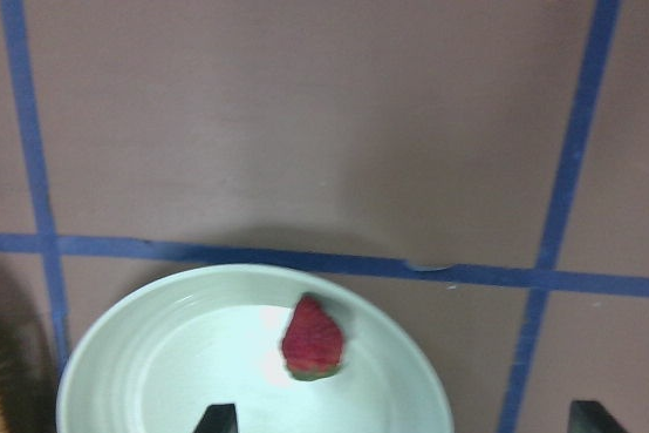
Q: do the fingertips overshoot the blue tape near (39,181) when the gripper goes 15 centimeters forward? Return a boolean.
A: True
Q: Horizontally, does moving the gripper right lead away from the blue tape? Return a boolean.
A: True
